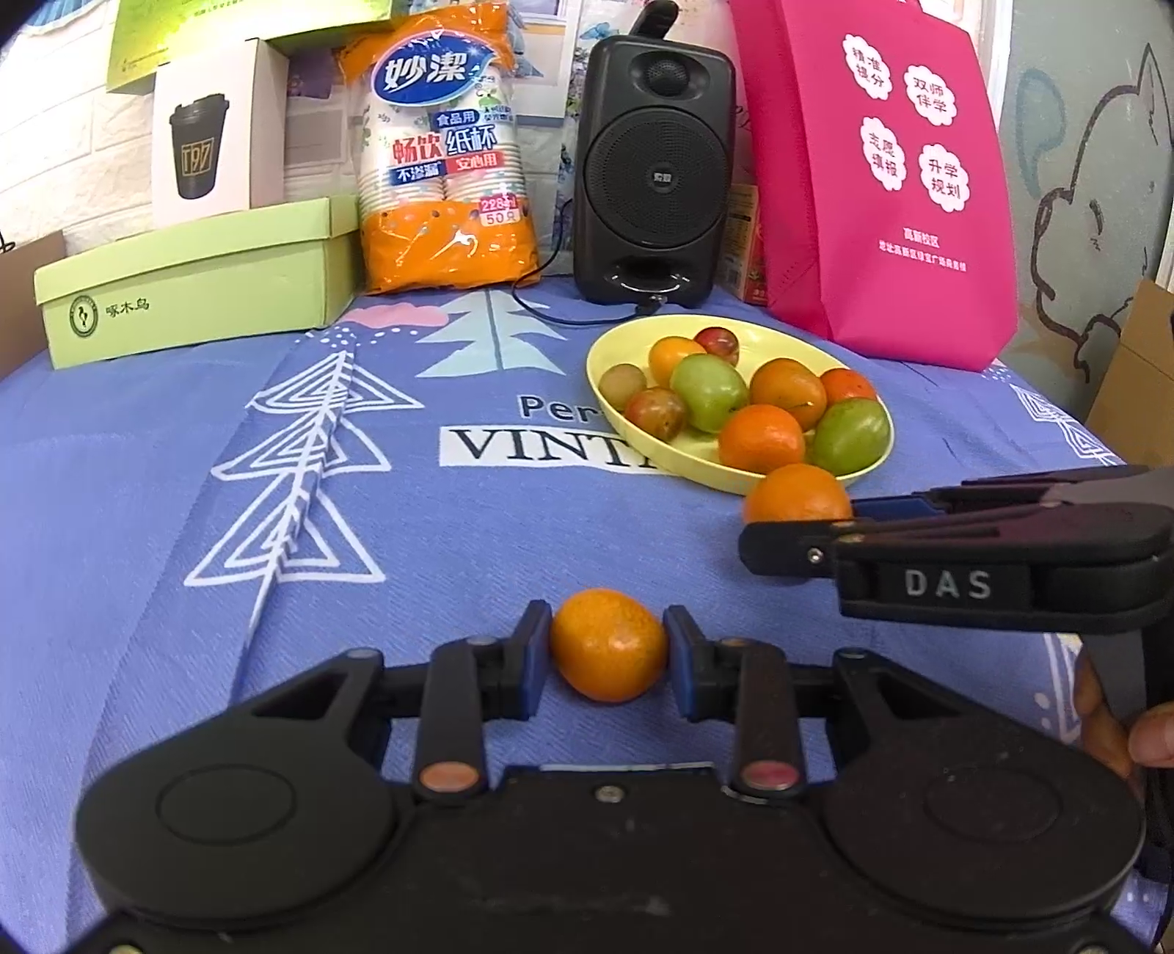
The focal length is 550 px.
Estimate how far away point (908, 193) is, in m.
0.393
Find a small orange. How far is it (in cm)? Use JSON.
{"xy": [607, 644], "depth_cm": 13.3}
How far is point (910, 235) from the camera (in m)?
0.401
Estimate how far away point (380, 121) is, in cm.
33.6
